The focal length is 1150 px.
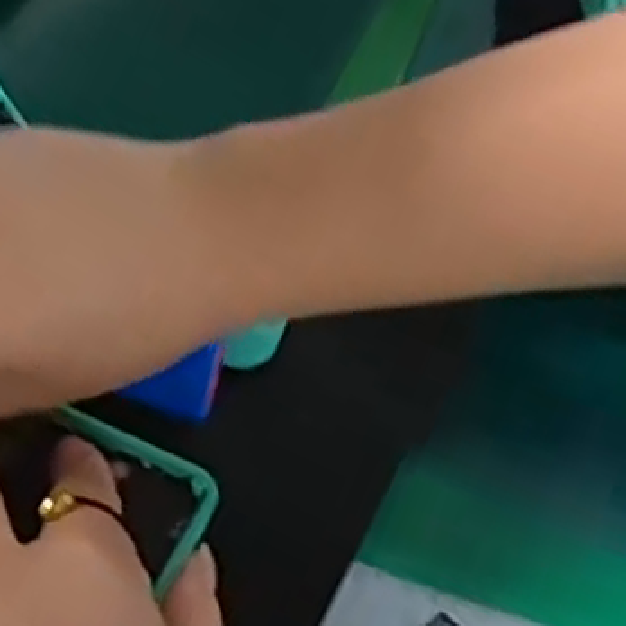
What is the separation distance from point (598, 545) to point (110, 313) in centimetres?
19.4

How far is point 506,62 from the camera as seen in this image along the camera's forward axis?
0.960ft

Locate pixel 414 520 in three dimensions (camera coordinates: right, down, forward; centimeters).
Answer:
(3.3, 6.8, 38.6)

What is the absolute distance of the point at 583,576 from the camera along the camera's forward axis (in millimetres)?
386

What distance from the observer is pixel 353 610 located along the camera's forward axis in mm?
358

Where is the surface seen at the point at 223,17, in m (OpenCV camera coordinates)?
(-0.082, -0.272, 1.041)

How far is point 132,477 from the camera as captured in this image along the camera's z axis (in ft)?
1.097

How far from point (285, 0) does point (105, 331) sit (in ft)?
2.547

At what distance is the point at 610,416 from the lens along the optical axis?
0.435 metres

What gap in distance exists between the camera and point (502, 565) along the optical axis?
0.381 metres

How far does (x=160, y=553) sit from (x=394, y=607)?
84 mm

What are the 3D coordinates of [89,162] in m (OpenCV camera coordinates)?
(-0.061, -0.041, 0.310)

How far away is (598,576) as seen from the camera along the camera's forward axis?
0.387 m

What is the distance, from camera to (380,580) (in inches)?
14.47

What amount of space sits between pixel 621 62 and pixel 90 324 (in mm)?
146

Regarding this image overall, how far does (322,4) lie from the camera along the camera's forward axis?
101.2 cm

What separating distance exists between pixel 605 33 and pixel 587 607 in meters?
0.185
